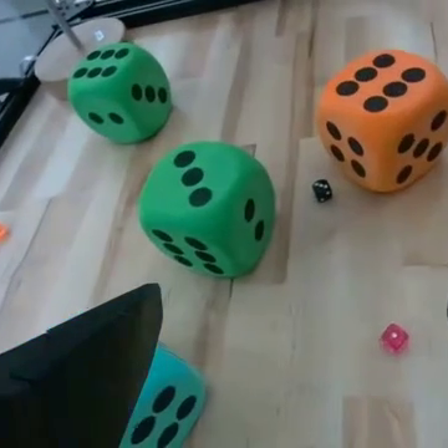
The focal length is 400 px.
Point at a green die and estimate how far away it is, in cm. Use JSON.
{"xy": [208, 197], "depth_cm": 27.4}
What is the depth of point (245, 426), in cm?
26.4
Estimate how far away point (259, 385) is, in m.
0.276
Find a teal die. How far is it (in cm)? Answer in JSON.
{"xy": [172, 398], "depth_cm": 23.5}
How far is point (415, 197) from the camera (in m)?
0.328
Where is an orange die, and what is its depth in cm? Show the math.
Position in the image: (385, 120)
Edges: (340, 164), (437, 67)
Span in the image = sqrt((437 - 340)**2 + (164 - 67)**2) = 137 px
True span ~ 10.1 cm
Distance = focal length * true span / span in the image = 400 * 10.1 / 137 = 29.5 cm
